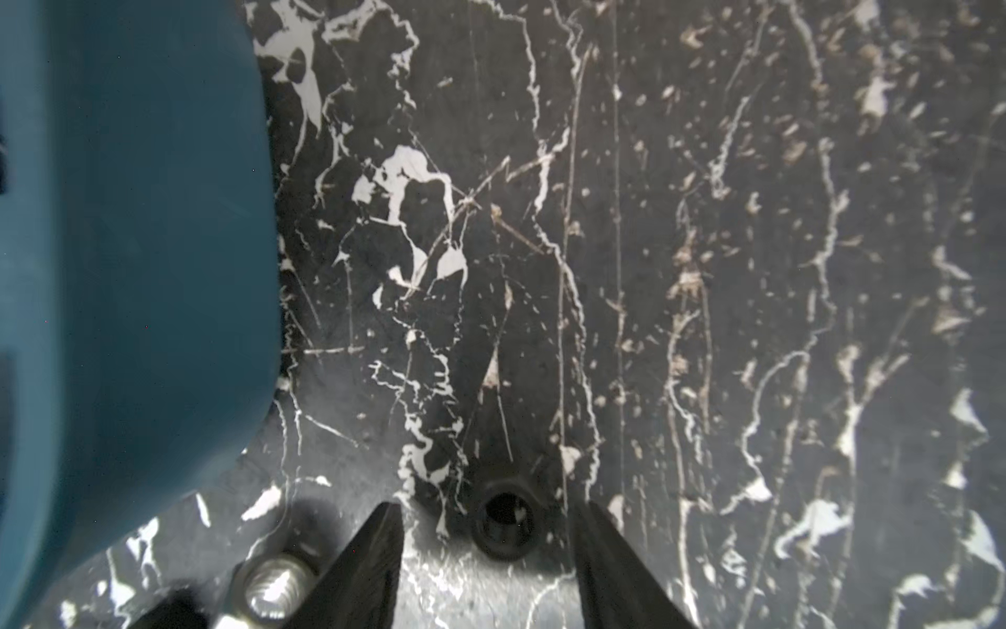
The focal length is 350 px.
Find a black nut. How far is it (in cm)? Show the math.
Location: (508, 505)
Edge pixels: (469, 512), (544, 512)
Apparent span = 544 - 469 = 75 px
True span: about 2.1 cm
Distance from the camera = focal length * true span / apparent span = 350 * 2.1 / 75 = 9.8 cm
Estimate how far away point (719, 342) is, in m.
0.101
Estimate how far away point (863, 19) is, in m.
0.098
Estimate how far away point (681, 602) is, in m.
0.102
